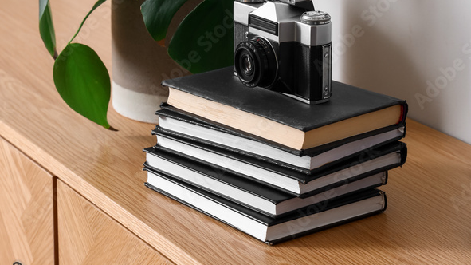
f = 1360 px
Q1. Measure how far the camera lens @ x=256, y=62 and the spot at pixel x=374, y=58 are from each other. I need it in m. Leave out the unit.
A1. 0.33

Q2. I'd like the distance from the camera to the camera lens. I need it in m. Leave out the unit.
A2. 1.23

Q3. How far back from the lens is the vintage film camera (m)? Leave out the unit.
A3. 1.23

Q4. which is nearer, the spot at pixel x=261, y=183 or the spot at pixel x=74, y=57
A4. spot at pixel x=261, y=183

Q5. How far into the scene is the stack of books, counting from the camera (m)? Leave out the unit.
A5. 1.19

Q6. For this image, determine the depth of the spot at pixel x=266, y=258. I need it in m. Leave out the unit.
A6. 1.17

Q7. What's the range from the camera to the black hardcover book @ x=278, y=170 (m)? Leave out the unit.
A7. 1.19

Q8. What depth does the camera see the spot at pixel x=374, y=58 at (m)? Leave out the unit.
A8. 1.54

